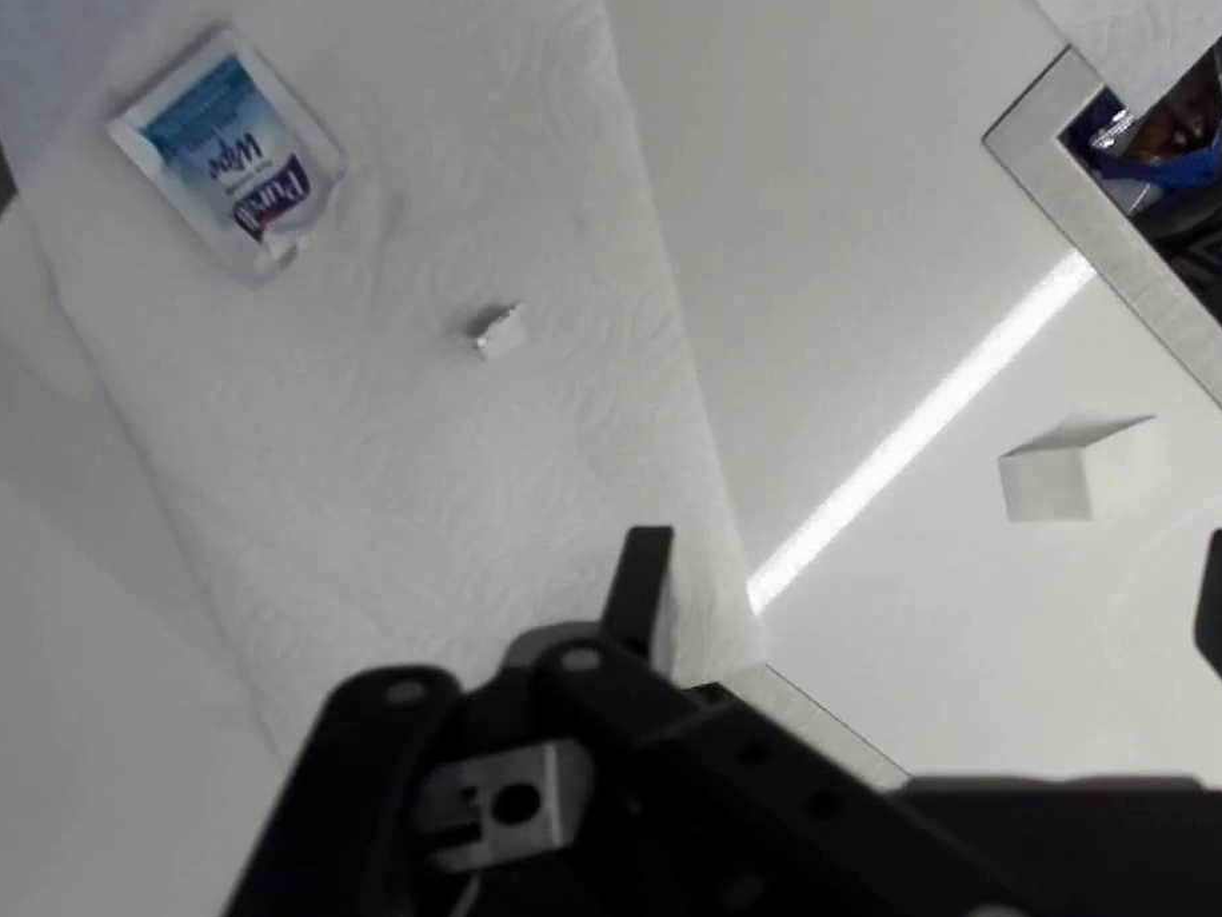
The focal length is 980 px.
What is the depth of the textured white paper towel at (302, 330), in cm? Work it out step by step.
True size ≈ 18.0 cm
Edge pixels: (105, 381), (660, 240)
Size in the image = √((660 - 105)² + (381 - 240)²) = 573 px
Depth = focal length × true size / size in the image = 980 × 18.0 / 573 = 30.8 cm
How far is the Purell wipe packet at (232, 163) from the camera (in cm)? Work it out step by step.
True size ≈ 5.0 cm
Edge pixels: (179, 211), (300, 103)
Size in the image = √((300 - 179)² + (211 - 103)²) = 162 px
Depth = focal length × true size / size in the image = 980 × 5.0 / 162 = 30.2 cm
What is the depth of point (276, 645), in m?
0.344
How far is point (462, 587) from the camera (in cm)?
34.4
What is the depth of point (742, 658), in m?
0.367
